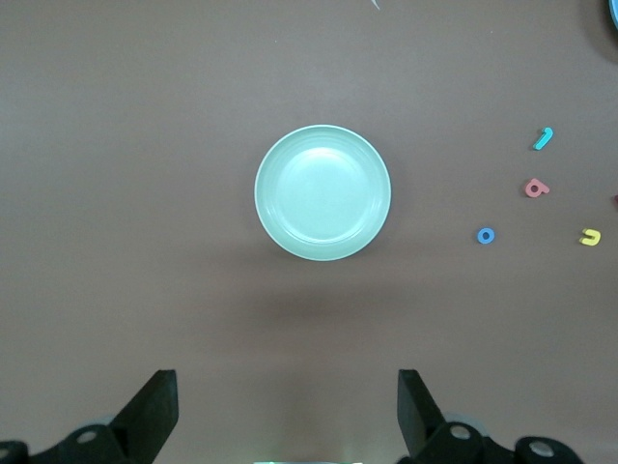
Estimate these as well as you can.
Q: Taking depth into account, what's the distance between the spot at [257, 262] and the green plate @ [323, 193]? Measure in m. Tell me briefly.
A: That's roughly 0.149 meters.
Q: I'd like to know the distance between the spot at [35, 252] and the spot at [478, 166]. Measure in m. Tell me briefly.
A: Best guess: 0.707 meters.
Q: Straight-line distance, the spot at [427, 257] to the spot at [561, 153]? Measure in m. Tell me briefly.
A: The distance is about 0.246 meters.
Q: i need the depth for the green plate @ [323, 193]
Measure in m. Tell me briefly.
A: Depth: 0.562 meters.
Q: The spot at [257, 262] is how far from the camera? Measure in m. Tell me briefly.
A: Depth: 0.591 meters.
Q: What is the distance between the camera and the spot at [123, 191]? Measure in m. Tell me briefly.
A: It's 0.575 meters away.
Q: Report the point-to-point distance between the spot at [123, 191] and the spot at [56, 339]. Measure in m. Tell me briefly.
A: Around 0.285 meters, point to point.
